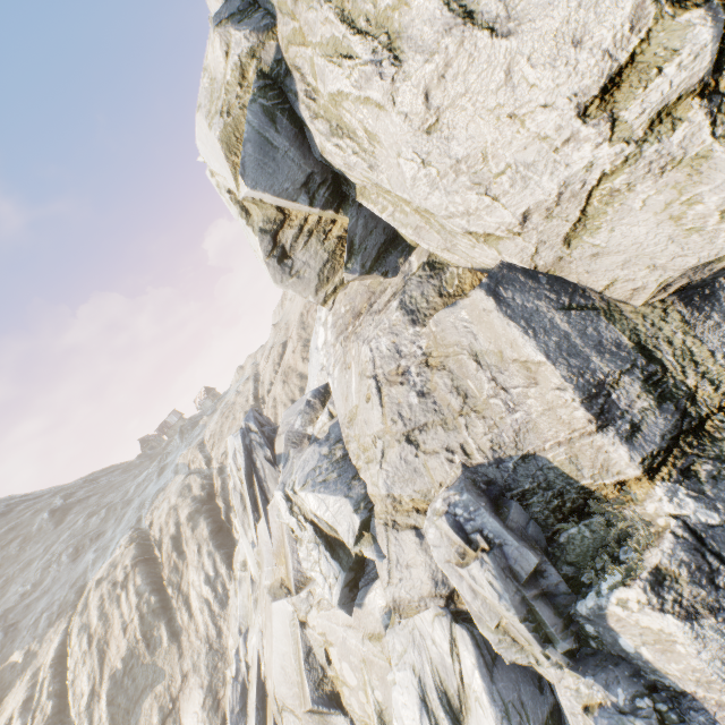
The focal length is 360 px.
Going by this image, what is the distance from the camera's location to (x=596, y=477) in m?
7.68

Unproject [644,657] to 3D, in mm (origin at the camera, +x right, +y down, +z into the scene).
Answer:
(5442, 5705, 7008)

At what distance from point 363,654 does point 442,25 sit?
56.6 ft

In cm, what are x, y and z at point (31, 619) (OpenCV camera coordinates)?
(-3708, 2871, 4056)

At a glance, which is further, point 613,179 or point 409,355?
point 409,355

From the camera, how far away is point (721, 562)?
633 centimetres

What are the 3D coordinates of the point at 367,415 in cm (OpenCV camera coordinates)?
(18, 184, 1270)

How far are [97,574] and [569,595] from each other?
44655mm

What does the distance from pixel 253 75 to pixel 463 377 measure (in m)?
10.3

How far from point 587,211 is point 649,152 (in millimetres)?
1409

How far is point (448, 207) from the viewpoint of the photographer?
8.38 m

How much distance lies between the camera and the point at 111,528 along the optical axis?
1984 inches

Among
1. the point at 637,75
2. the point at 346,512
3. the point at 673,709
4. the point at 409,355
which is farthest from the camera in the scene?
the point at 346,512

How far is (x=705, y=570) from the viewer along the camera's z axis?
6.39 metres

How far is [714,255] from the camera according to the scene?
5941 millimetres

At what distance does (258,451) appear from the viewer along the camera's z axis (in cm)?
1944

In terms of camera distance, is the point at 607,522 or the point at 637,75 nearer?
the point at 637,75

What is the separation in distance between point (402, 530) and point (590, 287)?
8.53 m

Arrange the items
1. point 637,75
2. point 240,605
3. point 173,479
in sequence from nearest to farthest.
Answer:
point 637,75, point 240,605, point 173,479

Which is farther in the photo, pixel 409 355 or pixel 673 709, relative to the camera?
pixel 409 355

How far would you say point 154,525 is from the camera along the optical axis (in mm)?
36406

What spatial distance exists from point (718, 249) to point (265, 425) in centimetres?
1925

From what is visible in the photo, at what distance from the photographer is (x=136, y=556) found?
113ft
